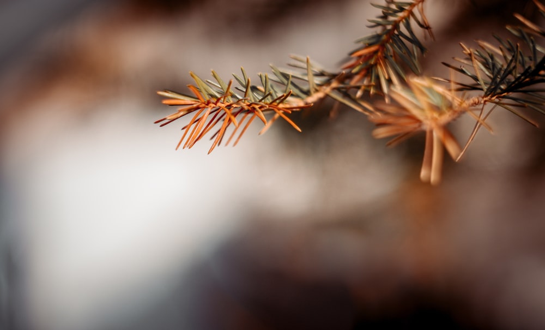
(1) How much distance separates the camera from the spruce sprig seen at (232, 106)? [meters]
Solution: ~0.15 meters
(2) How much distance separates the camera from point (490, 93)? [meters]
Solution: ~0.14 meters
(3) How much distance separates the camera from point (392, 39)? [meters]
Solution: ~0.17 meters
